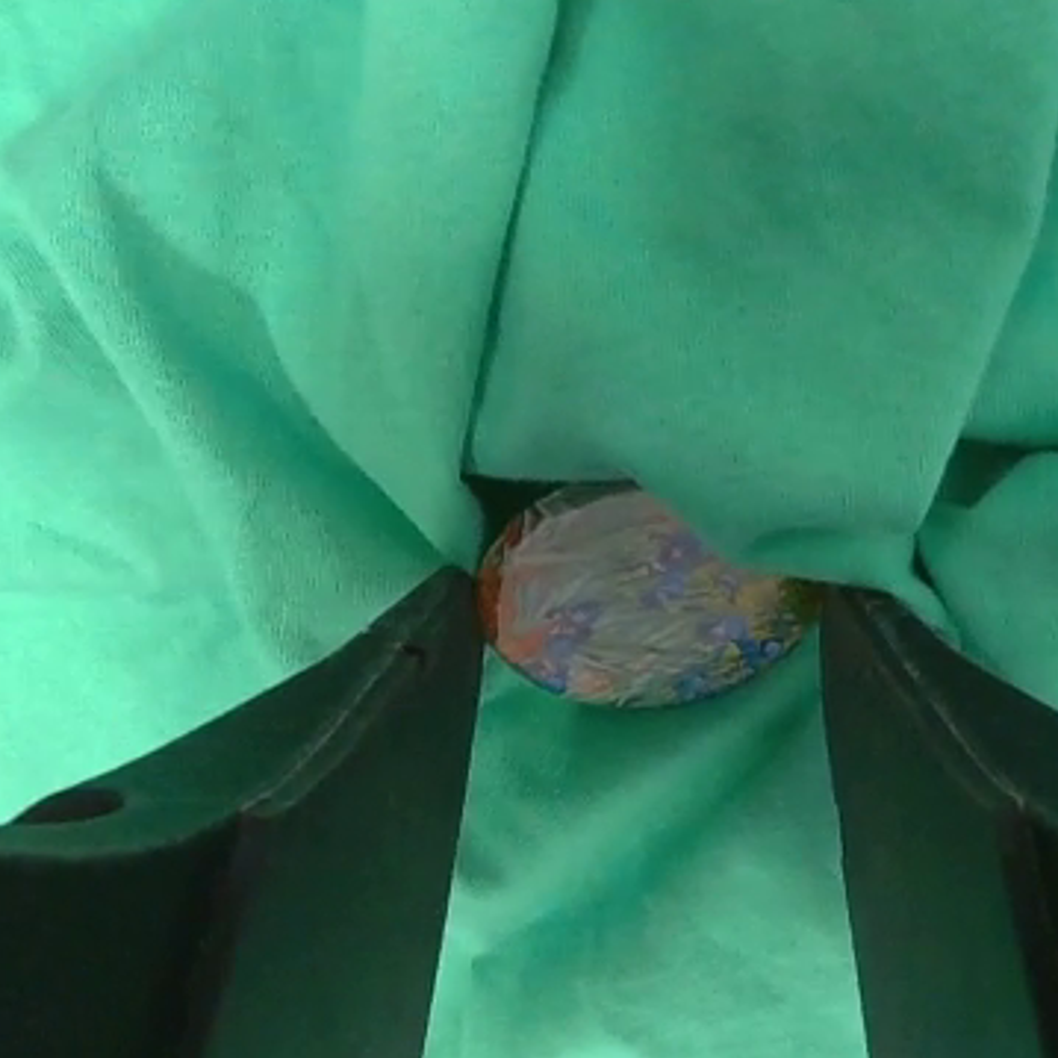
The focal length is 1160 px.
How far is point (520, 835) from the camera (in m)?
0.15
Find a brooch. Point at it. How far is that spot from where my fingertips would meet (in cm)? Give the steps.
Where the fingertips would meet: at (650, 589), depth ≈ 14.9 cm
Brooch: at (640, 602), depth ≈ 13.6 cm
Forward = object depth - fingertip depth = 13.6 - 14.9 = -1.3 cm
Right of the fingertips ≈ -0.1 cm
Down from the fingertips ≈ 0.0 cm
Straight-line distance = sqrt(forward^2 + right^2 + down^2) = sqrt((-1.3)^2 + (-0.1)^2 + 0.0^2) = 1.3 cm
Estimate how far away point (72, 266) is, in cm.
13.5
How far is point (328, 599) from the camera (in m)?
0.15
